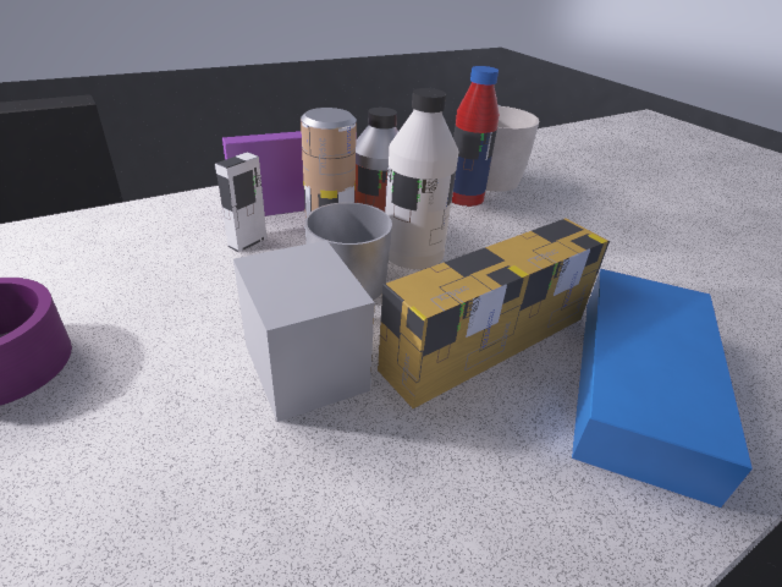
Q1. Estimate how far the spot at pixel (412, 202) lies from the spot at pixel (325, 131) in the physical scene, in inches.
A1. 4 in.

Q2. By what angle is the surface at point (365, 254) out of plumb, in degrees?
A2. 2 degrees.

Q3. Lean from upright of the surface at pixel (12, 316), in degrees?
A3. 0 degrees.

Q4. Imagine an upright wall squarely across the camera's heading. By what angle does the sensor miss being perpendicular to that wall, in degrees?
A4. 54 degrees.

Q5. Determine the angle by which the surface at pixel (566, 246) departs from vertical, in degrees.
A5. 90 degrees.

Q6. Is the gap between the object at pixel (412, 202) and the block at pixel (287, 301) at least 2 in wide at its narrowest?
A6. Yes.

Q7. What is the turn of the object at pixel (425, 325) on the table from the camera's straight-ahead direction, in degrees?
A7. 52 degrees.

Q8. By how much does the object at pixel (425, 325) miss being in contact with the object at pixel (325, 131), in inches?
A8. 7 in.

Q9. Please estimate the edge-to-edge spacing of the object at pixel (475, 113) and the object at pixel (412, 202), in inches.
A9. 4 in.

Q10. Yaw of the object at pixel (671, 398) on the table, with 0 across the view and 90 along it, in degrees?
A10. 69 degrees.

